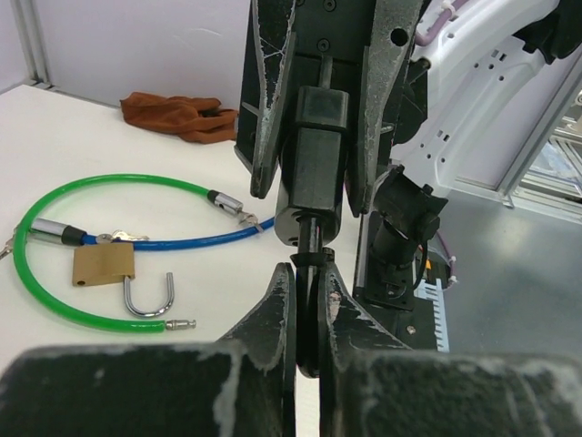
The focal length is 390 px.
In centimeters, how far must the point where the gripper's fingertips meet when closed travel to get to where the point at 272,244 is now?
43.5

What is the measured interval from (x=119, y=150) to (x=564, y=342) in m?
0.76

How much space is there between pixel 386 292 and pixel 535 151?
0.46 m

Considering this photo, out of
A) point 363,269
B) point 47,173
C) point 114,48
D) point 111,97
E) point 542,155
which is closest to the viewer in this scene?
point 363,269

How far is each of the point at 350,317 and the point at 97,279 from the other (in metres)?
0.46

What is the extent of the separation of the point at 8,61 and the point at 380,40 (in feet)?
2.96

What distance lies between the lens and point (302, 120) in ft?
0.46

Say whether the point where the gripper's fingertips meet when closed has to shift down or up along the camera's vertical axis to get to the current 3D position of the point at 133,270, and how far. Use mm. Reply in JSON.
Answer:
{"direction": "down", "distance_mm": 44}

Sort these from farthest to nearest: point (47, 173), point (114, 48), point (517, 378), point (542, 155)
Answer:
point (542, 155)
point (114, 48)
point (47, 173)
point (517, 378)

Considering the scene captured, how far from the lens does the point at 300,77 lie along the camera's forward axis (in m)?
0.18

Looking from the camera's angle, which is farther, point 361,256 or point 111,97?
point 111,97

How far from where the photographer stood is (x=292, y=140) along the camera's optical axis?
0.14 m

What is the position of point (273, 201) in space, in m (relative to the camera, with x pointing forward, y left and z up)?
(0.658, 0.028, 0.028)

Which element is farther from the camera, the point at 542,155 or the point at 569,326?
the point at 542,155

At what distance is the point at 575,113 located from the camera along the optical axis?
3.803 ft

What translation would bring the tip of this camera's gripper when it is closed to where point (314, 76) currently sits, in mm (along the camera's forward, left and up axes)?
(36, -4, 86)

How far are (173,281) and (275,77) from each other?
0.40 m

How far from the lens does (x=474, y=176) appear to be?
0.81 meters

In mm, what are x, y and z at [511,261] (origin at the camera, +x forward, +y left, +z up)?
(646, -378, -74)

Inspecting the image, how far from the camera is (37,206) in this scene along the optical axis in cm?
54.0

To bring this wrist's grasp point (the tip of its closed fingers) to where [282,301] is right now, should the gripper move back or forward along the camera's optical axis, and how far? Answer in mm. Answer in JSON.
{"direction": "back", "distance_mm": 48}

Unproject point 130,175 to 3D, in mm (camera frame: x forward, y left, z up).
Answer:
(632, 251, 68)

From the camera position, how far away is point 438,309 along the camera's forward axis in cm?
53.8

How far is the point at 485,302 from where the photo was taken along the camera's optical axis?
564 millimetres

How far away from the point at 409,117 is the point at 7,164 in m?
0.61

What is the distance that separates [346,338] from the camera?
7.7cm
